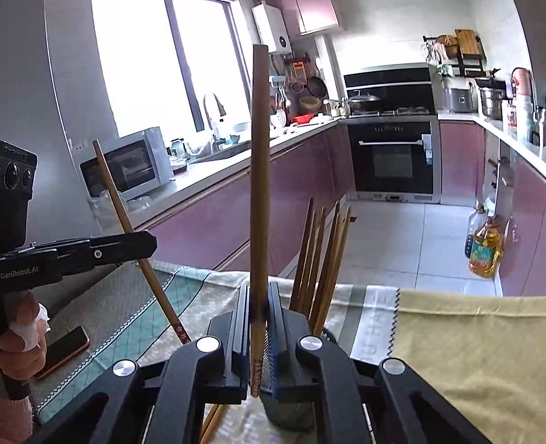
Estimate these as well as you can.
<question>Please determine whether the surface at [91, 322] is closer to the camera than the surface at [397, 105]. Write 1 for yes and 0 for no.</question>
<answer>1</answer>
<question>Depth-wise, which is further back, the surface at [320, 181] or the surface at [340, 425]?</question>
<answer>surface at [320, 181]</answer>
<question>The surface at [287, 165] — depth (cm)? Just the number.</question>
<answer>156</answer>
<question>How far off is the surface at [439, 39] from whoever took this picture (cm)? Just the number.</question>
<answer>170</answer>
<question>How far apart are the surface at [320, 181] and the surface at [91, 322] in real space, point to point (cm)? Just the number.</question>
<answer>178</answer>
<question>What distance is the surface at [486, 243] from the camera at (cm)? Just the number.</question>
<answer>114</answer>
